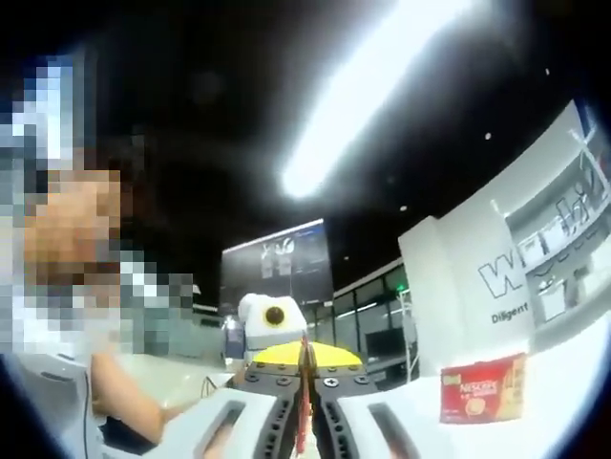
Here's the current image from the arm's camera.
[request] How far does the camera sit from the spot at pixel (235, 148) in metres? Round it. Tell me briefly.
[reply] 1.8 meters or so.
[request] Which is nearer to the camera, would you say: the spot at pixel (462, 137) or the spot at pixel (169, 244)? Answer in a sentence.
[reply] The closer one is the spot at pixel (462, 137).
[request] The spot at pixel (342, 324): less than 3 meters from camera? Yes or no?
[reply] No
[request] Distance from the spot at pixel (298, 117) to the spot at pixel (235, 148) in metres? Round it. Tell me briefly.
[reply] ~0.7 meters
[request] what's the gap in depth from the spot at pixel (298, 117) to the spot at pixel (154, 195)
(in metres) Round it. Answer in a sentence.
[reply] It's 0.5 meters farther away.
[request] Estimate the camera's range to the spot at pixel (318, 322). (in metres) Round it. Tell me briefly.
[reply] About 5.2 meters.
